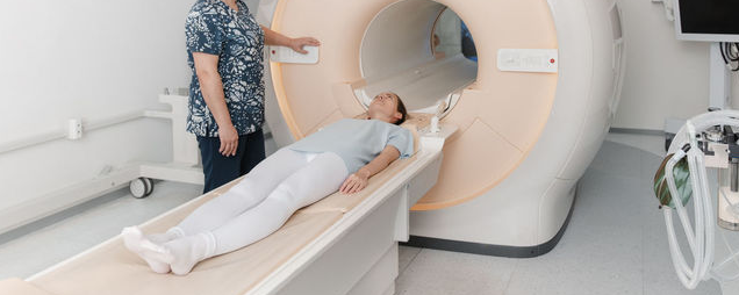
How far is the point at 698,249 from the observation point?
1.25m

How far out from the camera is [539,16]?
6.58 ft

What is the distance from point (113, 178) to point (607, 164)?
251cm

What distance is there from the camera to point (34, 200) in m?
2.45

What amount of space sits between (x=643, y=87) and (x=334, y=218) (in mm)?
3437

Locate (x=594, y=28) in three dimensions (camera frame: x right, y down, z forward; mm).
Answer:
(685, -363, 1988)

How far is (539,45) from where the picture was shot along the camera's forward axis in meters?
2.03

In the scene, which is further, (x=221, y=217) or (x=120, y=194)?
(x=120, y=194)

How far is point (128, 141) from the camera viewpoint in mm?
3019

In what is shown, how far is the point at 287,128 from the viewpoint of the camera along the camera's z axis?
249 cm

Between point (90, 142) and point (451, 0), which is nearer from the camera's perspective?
point (451, 0)

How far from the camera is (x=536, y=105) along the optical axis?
6.88ft

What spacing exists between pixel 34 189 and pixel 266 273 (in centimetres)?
180

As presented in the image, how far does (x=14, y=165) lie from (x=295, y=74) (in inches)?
45.1

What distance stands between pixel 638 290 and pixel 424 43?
1556mm

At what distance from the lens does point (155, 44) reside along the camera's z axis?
10.2 feet

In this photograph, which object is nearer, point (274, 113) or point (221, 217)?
point (221, 217)

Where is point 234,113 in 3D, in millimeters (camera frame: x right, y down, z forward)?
(-436, -111, 2100)

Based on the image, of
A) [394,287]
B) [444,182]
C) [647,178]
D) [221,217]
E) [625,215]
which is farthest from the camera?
[647,178]

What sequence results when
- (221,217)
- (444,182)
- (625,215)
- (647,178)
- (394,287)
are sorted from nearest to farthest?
(221,217), (394,287), (444,182), (625,215), (647,178)

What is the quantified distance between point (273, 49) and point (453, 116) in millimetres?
734

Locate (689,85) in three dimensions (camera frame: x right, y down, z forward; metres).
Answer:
(2.05, -0.40, 4.18)

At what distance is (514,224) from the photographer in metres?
2.25
